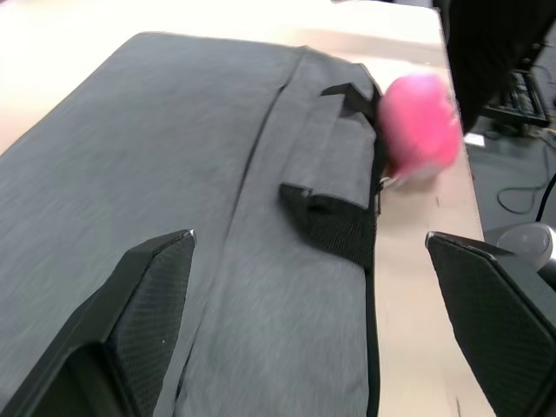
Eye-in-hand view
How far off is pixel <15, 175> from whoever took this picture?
22.9 centimeters from the camera.
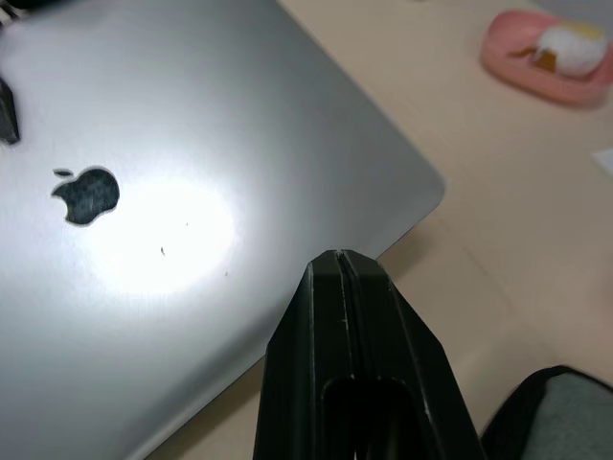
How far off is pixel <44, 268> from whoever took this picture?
15.0 centimeters from the camera.
